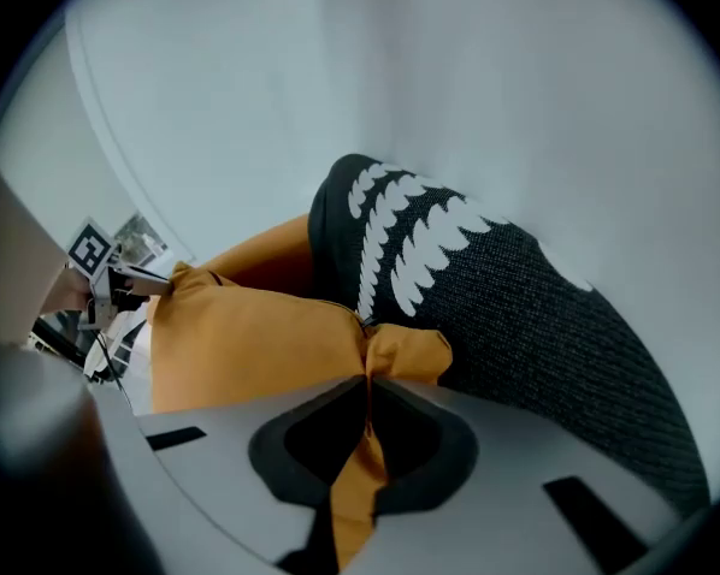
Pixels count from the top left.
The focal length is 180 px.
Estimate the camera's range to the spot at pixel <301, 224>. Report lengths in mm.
The camera is 383 mm from the spot at pixel <301, 224>.
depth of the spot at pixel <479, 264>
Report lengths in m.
Estimated at 0.100 m.
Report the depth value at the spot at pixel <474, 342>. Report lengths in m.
Its depth is about 0.099 m.
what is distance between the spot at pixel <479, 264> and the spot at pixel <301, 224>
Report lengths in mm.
372 mm
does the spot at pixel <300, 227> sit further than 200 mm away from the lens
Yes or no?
yes
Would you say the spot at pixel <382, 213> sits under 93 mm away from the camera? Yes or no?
no
